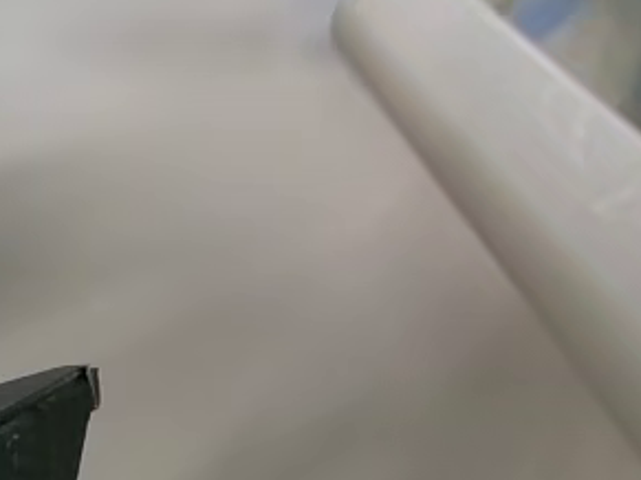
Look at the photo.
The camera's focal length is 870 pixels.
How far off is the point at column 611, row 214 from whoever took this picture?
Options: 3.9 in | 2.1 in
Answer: 3.9 in
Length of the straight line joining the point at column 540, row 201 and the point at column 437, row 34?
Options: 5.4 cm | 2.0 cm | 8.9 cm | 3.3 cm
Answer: 3.3 cm
